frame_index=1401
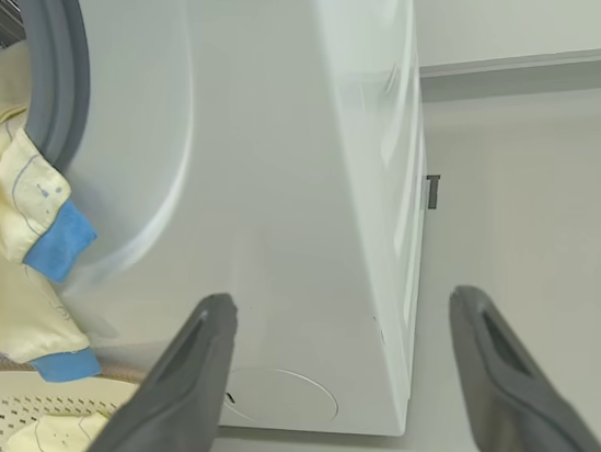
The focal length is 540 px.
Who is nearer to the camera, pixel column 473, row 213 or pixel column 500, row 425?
pixel column 500, row 425
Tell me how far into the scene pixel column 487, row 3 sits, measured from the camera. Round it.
87 cm
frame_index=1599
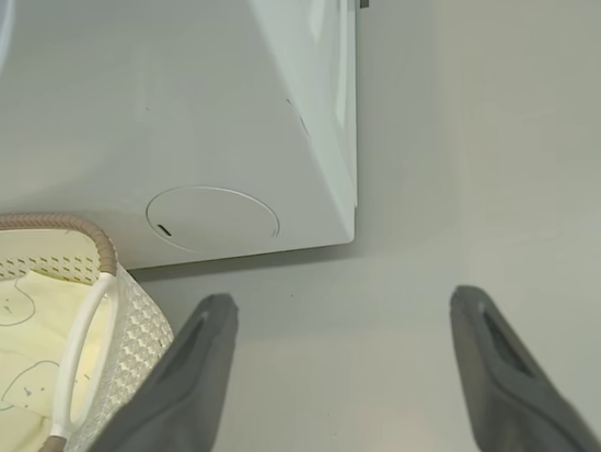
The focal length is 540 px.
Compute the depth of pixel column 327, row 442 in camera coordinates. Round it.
43 cm
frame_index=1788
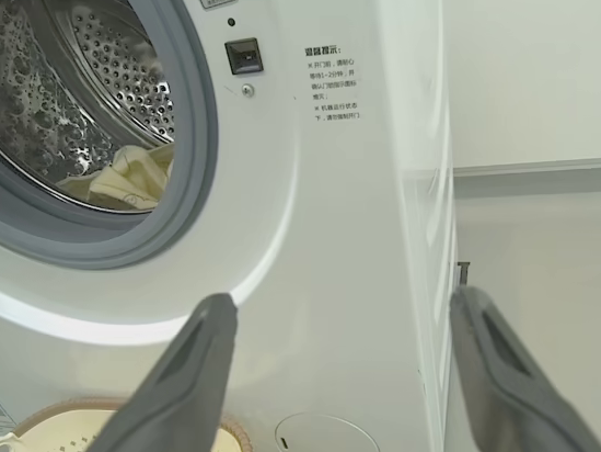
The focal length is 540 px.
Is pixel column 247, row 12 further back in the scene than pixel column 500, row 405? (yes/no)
yes
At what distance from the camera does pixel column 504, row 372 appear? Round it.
8 cm
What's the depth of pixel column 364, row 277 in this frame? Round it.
41 cm
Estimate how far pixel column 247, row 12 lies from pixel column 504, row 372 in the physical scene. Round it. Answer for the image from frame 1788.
32 cm
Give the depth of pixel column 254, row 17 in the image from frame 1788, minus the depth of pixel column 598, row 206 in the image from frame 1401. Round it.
-37 cm
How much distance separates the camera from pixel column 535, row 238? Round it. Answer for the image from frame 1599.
48 cm
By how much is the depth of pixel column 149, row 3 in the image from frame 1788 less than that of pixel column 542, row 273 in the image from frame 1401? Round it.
28 cm
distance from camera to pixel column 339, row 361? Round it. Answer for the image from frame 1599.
47 cm
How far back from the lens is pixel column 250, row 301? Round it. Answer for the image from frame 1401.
40 cm
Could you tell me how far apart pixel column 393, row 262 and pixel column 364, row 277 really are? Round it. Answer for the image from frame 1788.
3 cm
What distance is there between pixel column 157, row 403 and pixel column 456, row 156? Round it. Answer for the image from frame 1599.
52 cm
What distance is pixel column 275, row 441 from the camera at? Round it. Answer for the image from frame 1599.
45 cm
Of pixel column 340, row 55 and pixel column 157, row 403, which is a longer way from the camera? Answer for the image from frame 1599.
pixel column 340, row 55
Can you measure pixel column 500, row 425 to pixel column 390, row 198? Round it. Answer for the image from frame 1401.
36 cm
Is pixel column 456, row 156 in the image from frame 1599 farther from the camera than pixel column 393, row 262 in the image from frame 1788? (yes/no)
yes
